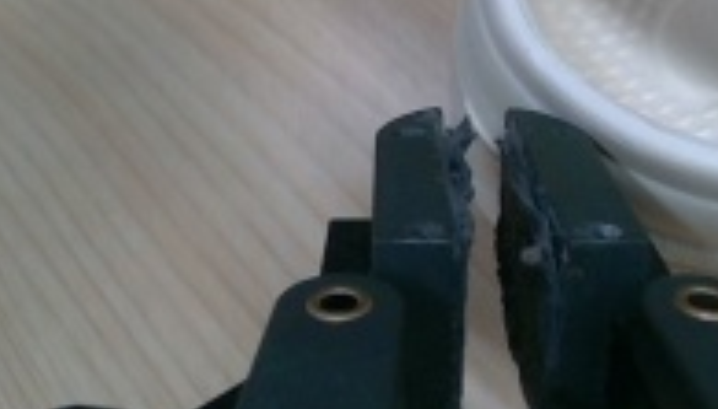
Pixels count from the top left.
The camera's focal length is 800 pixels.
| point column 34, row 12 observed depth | 0.212 m |
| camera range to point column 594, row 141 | 0.096 m |
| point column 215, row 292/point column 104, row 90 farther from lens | Point column 104, row 90 |
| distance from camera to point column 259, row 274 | 0.164 m |
